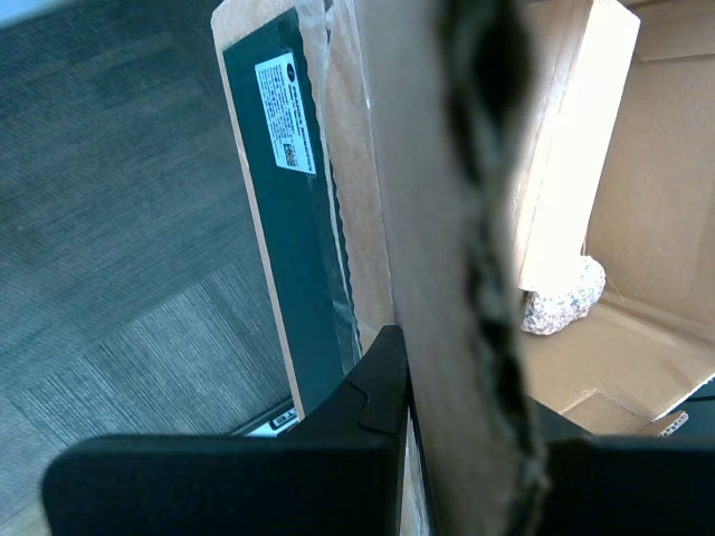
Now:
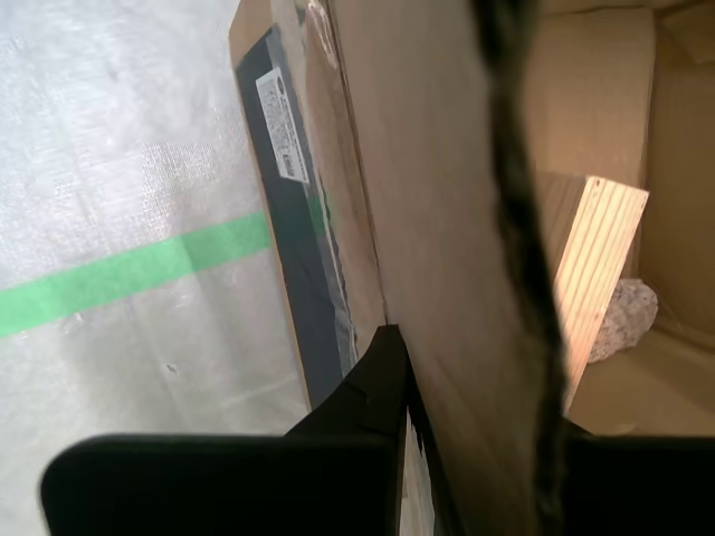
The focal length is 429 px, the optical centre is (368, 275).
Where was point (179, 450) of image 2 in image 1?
on the gripper
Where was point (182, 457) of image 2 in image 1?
on the gripper
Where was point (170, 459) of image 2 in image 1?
on the gripper
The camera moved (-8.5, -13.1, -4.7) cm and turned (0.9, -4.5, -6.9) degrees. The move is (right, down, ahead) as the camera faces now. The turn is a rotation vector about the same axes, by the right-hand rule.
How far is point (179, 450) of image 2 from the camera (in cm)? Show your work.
Match in image 1: it moves with the camera, so can't triangulate
Estimated depth ≈ 3.1 cm
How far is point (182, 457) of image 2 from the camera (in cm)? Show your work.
Match in image 1: it moves with the camera, so can't triangulate
Estimated depth ≈ 3.0 cm
